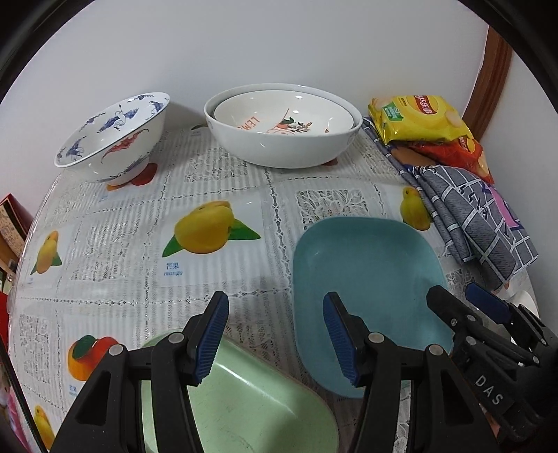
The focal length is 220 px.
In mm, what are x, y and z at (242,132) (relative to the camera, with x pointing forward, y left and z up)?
(174, 30, 99)

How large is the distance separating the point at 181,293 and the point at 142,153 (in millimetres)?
170

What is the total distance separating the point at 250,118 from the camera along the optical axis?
281 mm

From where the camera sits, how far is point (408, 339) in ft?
0.47

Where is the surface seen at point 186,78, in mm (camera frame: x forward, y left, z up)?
(240, 140, 255)

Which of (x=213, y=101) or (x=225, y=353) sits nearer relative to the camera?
(x=225, y=353)

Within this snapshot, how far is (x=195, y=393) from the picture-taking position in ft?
0.37

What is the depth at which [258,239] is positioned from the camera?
0.19 m

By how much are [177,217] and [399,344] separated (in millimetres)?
233

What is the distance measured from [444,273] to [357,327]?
179 millimetres

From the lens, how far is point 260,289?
0.545 feet

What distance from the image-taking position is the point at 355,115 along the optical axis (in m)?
0.23

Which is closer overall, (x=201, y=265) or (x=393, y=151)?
(x=201, y=265)

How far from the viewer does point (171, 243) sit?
0.579ft

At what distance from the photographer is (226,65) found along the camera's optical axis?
0.24 metres

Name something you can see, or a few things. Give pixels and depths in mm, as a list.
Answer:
- patterned bowl (112, 136): 238 mm
- table (244, 195): 212 mm
- green plate (251, 411): 107 mm
- blue plate (366, 279): 170 mm

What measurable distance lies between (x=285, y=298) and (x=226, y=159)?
0.622 feet

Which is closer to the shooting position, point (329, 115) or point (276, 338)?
point (276, 338)
